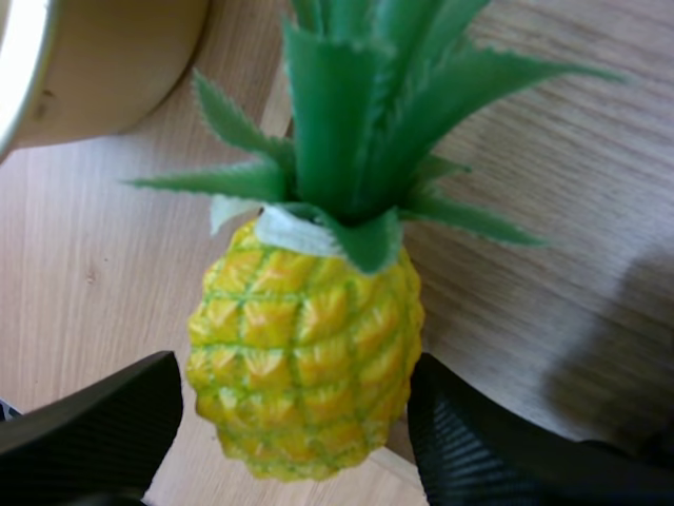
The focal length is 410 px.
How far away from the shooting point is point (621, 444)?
118mm

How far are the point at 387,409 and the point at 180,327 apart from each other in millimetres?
121

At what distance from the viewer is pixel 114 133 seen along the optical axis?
0.489ft

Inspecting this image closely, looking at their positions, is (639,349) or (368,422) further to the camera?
(639,349)

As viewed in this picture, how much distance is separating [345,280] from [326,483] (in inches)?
5.36

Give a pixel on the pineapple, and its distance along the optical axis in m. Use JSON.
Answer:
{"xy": [306, 359], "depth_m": 0.075}

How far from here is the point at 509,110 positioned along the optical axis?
10.4cm

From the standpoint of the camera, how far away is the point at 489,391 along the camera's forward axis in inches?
5.09

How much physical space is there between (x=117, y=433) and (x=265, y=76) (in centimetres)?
11.0

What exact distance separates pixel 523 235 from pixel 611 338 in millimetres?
38

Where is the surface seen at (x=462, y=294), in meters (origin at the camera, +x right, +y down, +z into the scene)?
(0.037, 0.011, 0.123)

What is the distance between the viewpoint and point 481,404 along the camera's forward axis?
0.266 ft

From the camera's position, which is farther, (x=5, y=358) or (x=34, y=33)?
(x=5, y=358)

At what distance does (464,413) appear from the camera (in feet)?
0.253

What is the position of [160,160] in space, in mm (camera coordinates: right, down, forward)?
(-69, -37, 157)

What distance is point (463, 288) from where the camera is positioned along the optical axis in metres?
0.122

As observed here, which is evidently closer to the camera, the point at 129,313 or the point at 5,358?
the point at 129,313

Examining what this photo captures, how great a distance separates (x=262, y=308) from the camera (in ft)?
0.250
